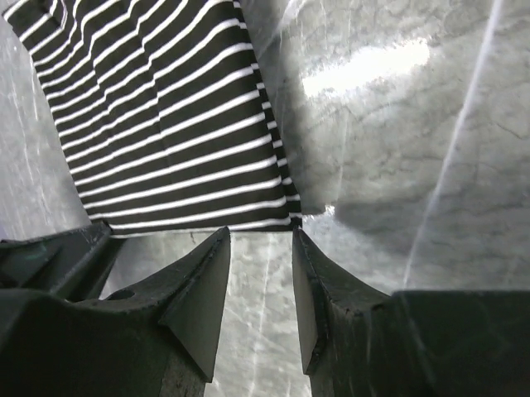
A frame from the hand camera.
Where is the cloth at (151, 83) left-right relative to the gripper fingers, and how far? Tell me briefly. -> Best guess: 61 mm to the left.
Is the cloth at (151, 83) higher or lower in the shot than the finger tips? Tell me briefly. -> The cloth at (151, 83) is higher in the shot.
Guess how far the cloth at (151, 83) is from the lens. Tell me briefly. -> 177 mm, roughly.
